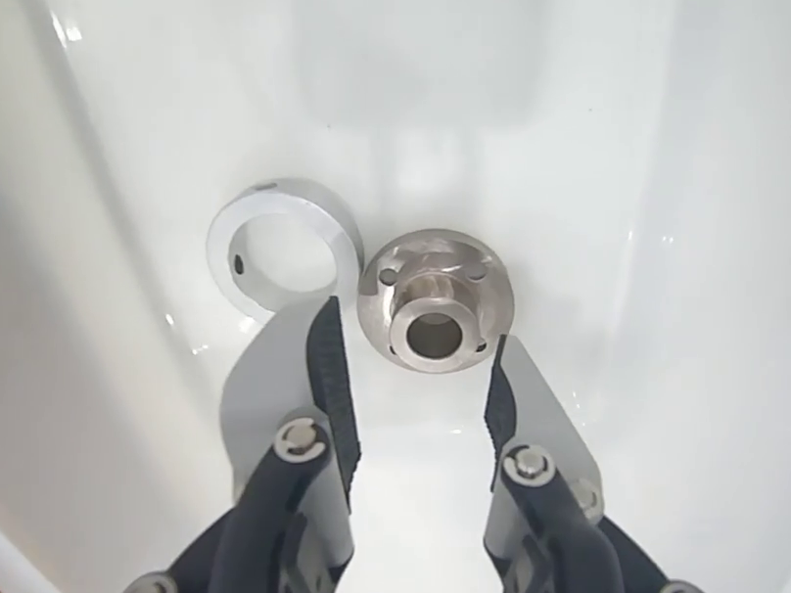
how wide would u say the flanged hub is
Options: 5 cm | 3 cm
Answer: 5 cm
